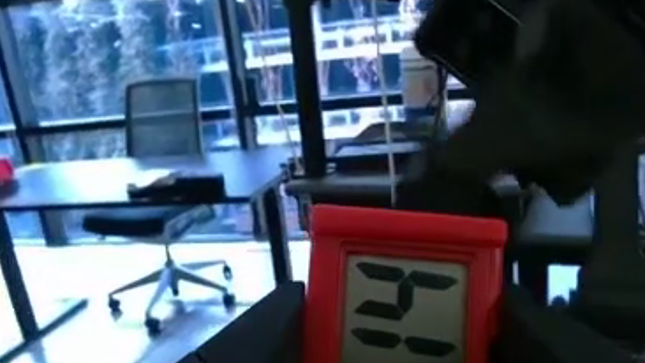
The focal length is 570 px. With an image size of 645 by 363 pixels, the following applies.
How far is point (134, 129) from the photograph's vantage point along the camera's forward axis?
2.971m

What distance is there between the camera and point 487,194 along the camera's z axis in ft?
0.883

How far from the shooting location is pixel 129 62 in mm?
3542

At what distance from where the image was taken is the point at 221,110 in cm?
351.3

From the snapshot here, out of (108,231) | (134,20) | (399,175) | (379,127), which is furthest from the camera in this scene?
(134,20)

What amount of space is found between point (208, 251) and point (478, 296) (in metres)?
3.424

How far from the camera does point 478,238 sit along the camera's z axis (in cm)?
9.8

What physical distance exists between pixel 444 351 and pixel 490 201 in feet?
0.632

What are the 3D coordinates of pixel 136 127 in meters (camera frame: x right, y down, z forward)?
(-0.950, -0.272, 2.967)

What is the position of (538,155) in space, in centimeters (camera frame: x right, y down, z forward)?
(7.5, -0.9, 19.7)

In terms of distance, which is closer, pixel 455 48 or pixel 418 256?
pixel 418 256

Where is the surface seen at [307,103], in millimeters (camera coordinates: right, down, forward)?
(-27, -146, 1084)

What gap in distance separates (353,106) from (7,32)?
226.6 centimetres

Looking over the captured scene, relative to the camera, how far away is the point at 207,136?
11.788 ft

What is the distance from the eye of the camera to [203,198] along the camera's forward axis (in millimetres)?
1874

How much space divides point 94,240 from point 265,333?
159.24 inches

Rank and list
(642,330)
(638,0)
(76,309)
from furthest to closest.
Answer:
(76,309) → (642,330) → (638,0)

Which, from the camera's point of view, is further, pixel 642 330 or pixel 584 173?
pixel 642 330

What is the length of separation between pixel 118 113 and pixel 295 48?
9.390 feet

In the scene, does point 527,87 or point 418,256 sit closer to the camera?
point 418,256

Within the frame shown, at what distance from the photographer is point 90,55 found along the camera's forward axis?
11.755ft

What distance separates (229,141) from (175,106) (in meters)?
0.701

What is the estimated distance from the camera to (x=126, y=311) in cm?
291.7
